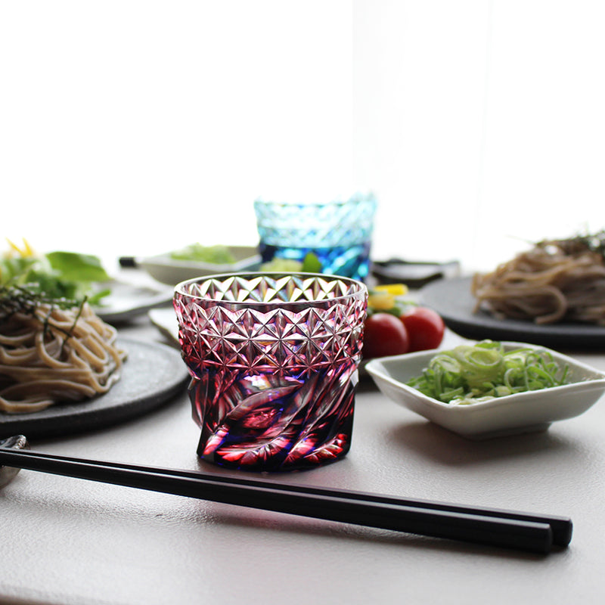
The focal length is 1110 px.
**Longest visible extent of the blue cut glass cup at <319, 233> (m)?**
0.076 m

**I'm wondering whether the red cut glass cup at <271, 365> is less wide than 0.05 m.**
nope

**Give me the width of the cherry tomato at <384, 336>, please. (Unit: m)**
0.025 m

